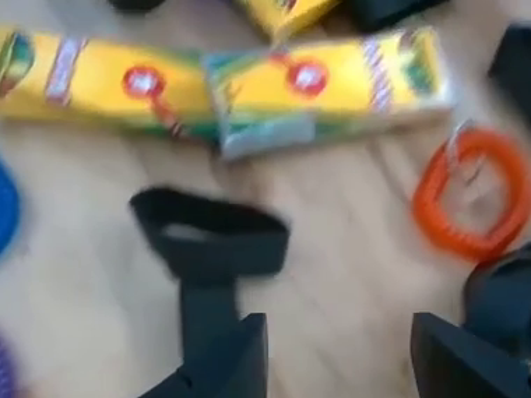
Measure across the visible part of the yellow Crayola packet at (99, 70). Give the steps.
Physical size ≈ 3.2 cm
Edges: (93, 122), (104, 41)
Size in the image = √((104 - 93)² + (122 - 41)²) = 82 px
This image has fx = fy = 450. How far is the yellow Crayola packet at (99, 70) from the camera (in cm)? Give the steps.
Depth = focal length × physical size / size in the image = 450 × 3.2 / 82 = 17.6 cm
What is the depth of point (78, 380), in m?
0.156
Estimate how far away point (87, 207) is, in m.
0.172
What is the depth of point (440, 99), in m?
0.176
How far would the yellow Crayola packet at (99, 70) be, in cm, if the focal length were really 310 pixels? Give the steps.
Depth = focal length × physical size / size in the image = 310 × 3.2 / 82 = 12.1 cm
